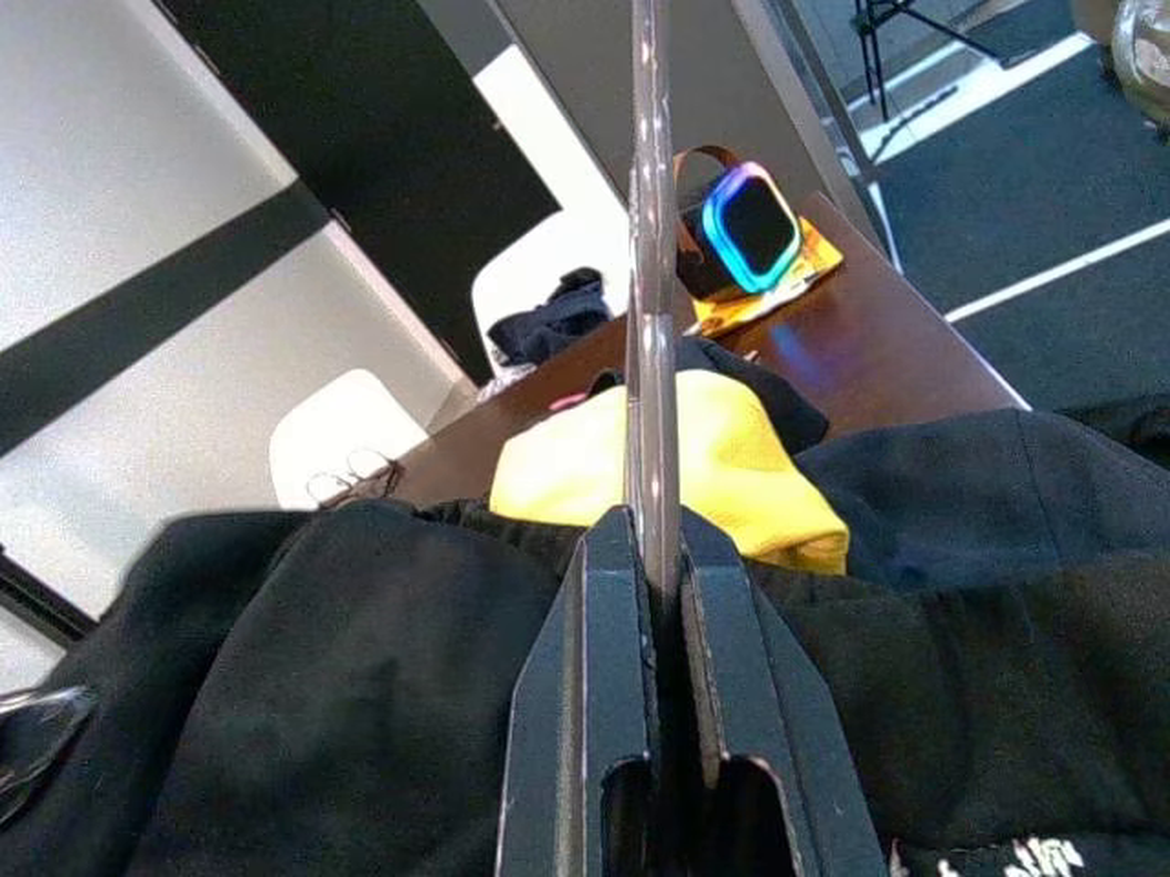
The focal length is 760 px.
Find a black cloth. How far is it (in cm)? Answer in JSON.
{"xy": [538, 333], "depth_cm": 104.4}
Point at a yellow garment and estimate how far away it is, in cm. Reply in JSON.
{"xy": [558, 474], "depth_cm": 22.7}
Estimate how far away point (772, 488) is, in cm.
20.8
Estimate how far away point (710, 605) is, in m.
0.080
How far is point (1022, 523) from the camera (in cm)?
24.4
